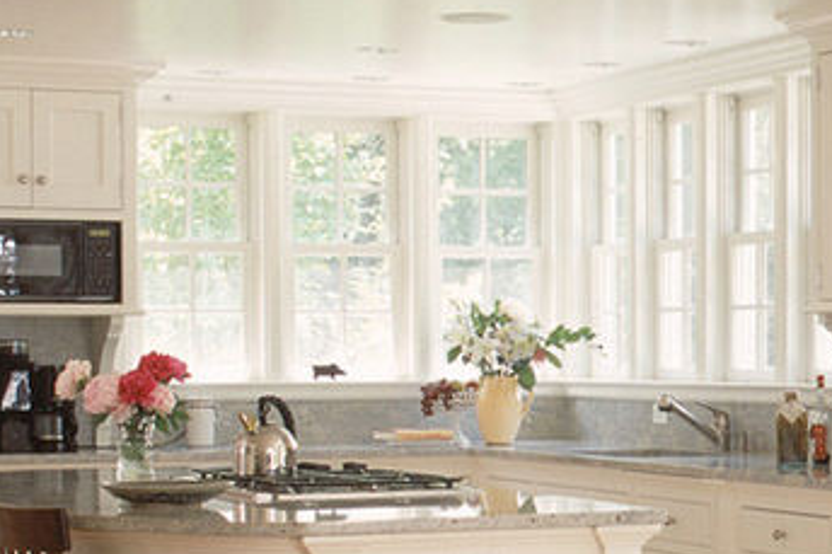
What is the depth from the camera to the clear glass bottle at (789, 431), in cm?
760.2
